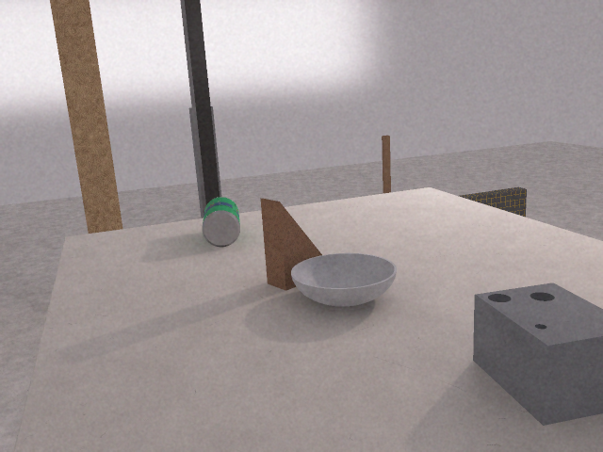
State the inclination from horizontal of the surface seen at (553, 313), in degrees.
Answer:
0 deg.
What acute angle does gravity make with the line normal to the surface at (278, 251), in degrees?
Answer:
90 deg.
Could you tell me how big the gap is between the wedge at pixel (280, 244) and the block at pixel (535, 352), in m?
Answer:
0.29 m.
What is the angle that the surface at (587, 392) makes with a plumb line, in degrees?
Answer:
0 deg.
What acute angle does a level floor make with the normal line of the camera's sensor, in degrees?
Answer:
15 deg.
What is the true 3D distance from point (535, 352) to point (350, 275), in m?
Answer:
0.35 m.
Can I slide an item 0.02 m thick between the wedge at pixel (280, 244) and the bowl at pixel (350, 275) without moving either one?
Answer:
No.
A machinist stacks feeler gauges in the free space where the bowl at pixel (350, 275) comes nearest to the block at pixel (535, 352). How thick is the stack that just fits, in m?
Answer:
0.15 m.
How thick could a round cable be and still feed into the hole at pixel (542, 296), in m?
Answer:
0.02 m.
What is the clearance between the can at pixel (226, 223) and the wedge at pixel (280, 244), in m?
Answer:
0.18 m.
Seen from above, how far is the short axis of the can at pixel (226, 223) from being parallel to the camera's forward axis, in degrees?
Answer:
83 deg.
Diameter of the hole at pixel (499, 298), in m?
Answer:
0.02 m.
